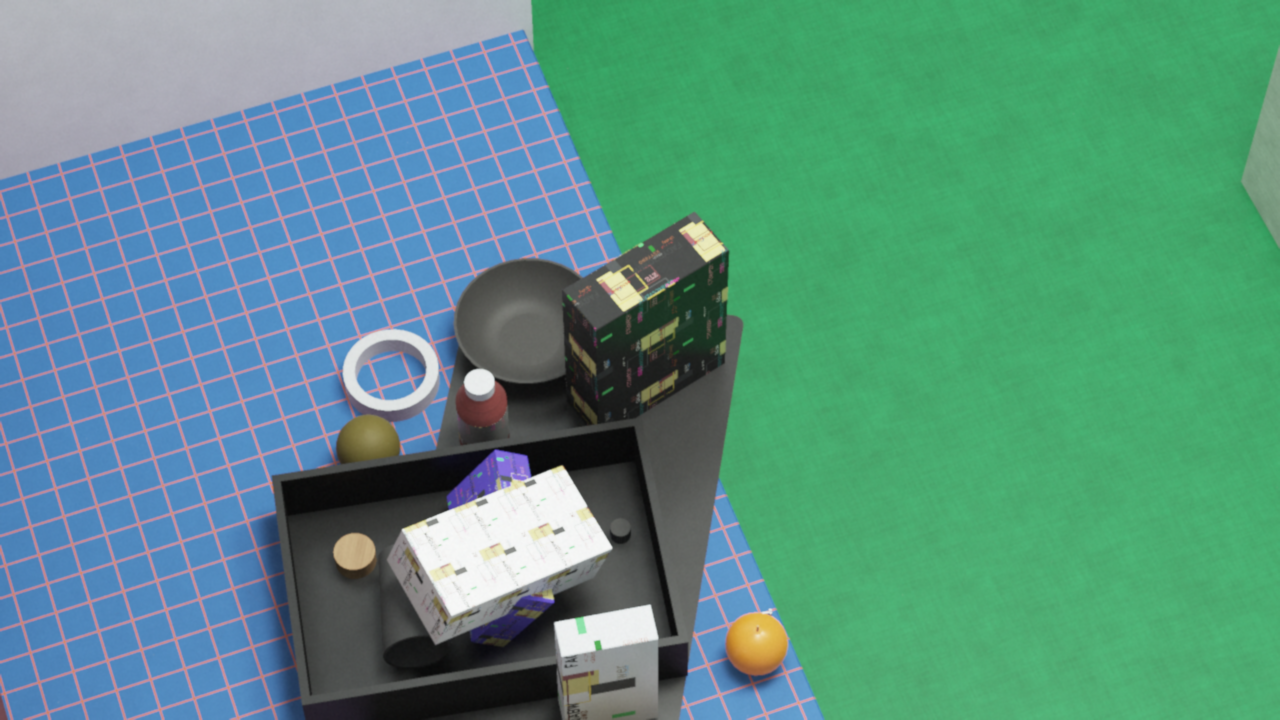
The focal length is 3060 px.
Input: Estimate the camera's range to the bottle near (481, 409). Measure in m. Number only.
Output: 3.12
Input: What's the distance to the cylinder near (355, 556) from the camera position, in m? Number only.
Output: 3.10
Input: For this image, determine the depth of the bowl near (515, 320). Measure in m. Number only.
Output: 3.28
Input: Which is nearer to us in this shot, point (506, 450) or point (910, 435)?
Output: point (506, 450)
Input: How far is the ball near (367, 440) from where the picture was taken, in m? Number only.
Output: 3.13
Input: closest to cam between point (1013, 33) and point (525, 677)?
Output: point (525, 677)
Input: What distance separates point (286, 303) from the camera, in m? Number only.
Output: 3.29
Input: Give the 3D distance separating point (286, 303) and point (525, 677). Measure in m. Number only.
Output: 0.55
